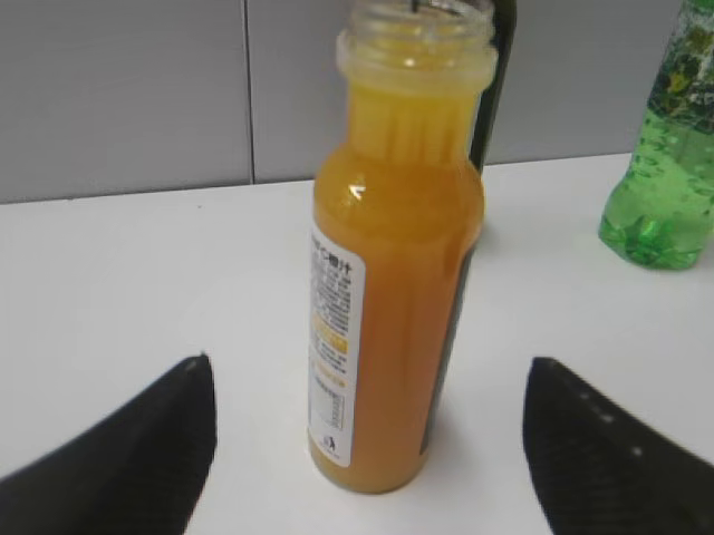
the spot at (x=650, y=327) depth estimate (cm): 30
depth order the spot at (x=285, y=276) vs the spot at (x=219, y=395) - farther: spot at (x=285, y=276)
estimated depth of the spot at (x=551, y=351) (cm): 29
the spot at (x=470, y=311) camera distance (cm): 31
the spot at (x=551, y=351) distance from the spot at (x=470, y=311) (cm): 5
